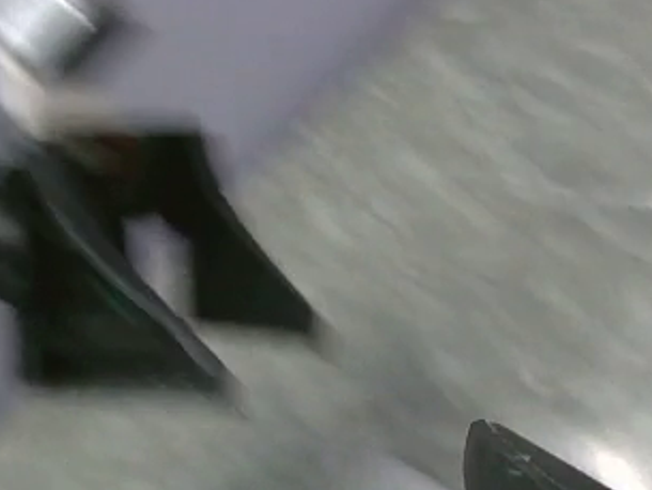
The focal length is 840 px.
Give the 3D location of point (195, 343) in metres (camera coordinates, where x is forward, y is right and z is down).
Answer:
(0.294, -0.046, 0.035)

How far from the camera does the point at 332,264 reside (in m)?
0.582

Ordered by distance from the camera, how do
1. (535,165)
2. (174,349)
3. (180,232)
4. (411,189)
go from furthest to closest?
(411,189)
(535,165)
(180,232)
(174,349)

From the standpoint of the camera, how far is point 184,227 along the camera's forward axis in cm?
39.2

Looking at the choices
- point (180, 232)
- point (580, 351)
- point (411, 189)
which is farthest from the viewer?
point (411, 189)

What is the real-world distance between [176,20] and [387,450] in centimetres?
36.7

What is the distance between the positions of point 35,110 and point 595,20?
381 mm

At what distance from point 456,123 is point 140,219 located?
0.272m

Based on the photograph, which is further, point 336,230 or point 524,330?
point 336,230

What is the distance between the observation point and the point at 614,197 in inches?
19.30

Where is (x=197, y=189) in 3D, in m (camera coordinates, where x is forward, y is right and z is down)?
(0.389, -0.060, -0.025)

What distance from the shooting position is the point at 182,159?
39.2 cm

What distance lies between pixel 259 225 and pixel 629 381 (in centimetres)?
30.7

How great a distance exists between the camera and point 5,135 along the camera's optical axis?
0.995 ft

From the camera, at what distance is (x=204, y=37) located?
66.9cm

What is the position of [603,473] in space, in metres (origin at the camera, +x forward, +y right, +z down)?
(0.410, 0.134, 0.111)

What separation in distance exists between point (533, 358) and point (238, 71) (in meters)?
0.359

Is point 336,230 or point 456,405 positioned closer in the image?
point 456,405

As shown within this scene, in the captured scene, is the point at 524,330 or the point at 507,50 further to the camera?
the point at 507,50

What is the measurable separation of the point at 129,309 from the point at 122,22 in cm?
12.9

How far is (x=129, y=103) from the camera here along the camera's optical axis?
26.31 inches

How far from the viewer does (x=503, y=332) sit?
18.96 inches

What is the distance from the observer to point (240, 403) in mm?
560
